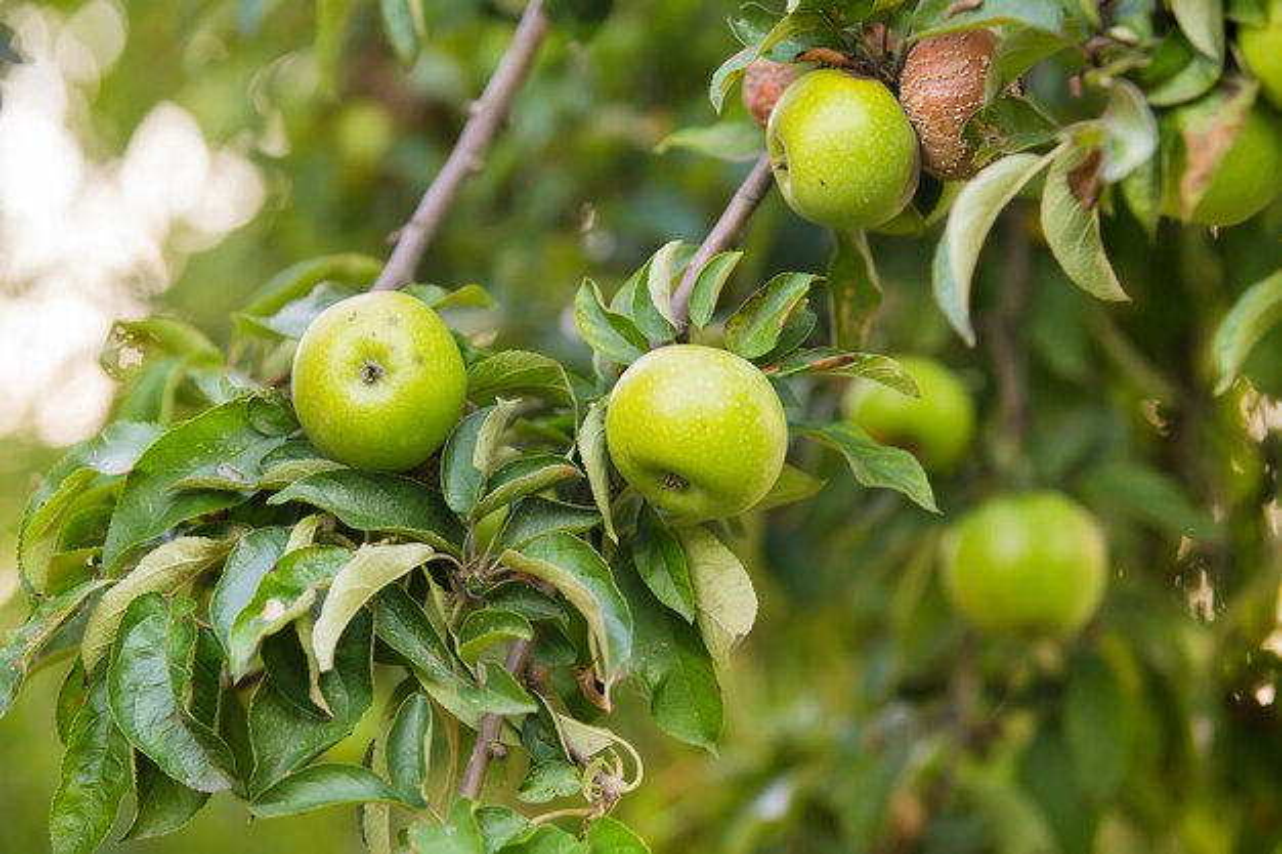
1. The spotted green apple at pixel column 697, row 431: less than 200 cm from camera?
yep
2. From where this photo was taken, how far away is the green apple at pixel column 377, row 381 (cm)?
88.8 cm
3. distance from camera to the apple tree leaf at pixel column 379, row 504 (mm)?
876 mm
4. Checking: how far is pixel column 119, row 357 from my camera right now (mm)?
1072 mm
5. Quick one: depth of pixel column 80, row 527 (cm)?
92.2 cm
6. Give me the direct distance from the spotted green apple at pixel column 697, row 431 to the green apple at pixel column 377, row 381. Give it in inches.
5.1 in
